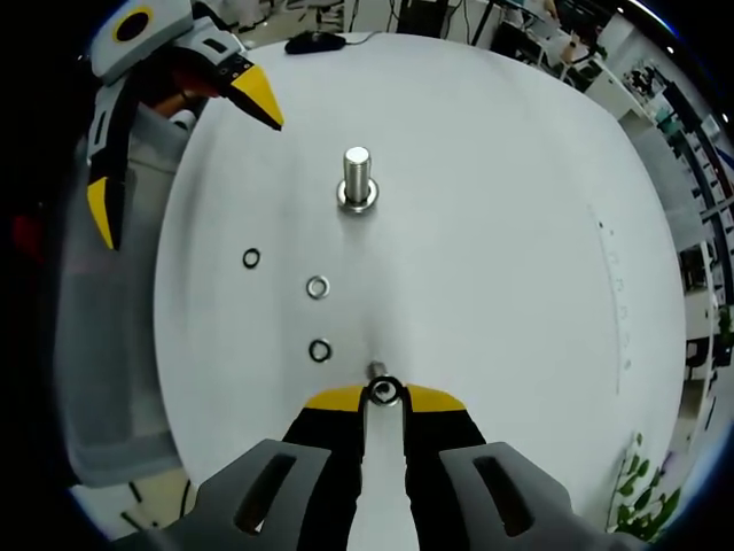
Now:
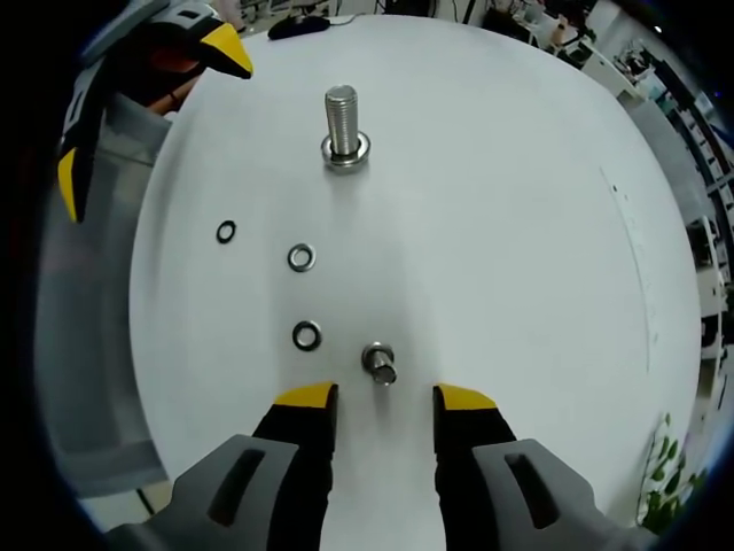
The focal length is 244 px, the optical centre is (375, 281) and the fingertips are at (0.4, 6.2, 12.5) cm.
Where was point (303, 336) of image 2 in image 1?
[317, 351]
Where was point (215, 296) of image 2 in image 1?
[241, 314]
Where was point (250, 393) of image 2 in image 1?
[270, 397]
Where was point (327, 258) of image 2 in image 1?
[339, 289]
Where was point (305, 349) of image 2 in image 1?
[318, 361]
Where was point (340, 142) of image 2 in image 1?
[353, 192]
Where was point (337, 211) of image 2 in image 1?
[349, 249]
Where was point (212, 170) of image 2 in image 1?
[235, 196]
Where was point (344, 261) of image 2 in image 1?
[354, 291]
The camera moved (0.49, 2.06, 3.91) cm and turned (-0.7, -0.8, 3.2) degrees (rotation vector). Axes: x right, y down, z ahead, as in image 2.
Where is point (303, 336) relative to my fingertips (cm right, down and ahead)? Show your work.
Same point in image 1: (317, 351)
Lens distortion: small
With the camera's turn undone = (317, 351) rotated by (0.7, 0.8, -3.2) degrees = (325, 351)
Disparity in x = 325 - 303 = 22 px
Pixels from centre = 325 - 375 = -50 px
Depth = (focal length · move right - pixels from centre · move ahead) / disparity = (244 · 0.49 - (-50) · 3.91) / 22 = (119.56 - (-195.5)) / 22 = 315.06 / 22 = 14.3 cm
Right of the camera ≈ -4.4 cm
Down from the camera ≈ 3.4 cm
Offset = (right, down, depth) - fingertips = (-4.4, 3.4, 14.3) - (0.4, 6.2, 12.5) = (-4.8, -2.8, 1.8) cm
Between the fingers? no
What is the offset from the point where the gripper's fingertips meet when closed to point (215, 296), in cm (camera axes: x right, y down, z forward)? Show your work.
Same point in image 1: (241, 314)
Lens distortion: too large to triangulate
Estimated depth ≈ 14.7 cm
Right of the camera ≈ -11.5 cm
Down from the camera ≈ 1.1 cm
Offset = (right, down, depth) - fingertips = (-11.5, 1.1, 14.7) - (0.4, 6.2, 12.5) = (-11.9, -5.1, 2.2) cm
Between the fingers? no
